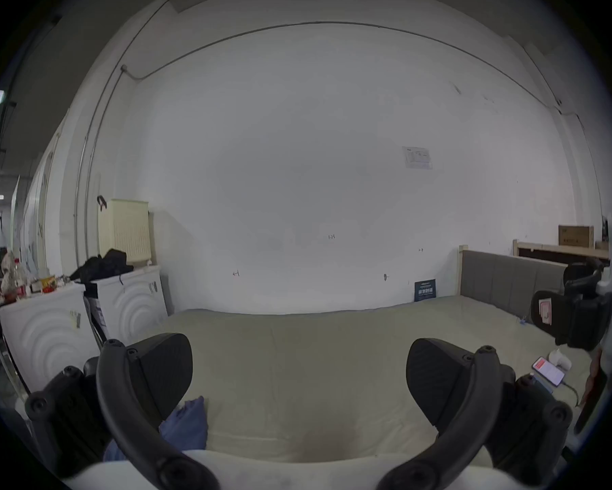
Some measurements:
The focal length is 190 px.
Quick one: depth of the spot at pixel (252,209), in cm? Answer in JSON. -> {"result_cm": 118.8}
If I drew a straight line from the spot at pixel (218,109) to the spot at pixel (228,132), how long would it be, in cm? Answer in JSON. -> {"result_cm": 28.1}
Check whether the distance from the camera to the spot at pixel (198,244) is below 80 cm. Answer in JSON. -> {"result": false}
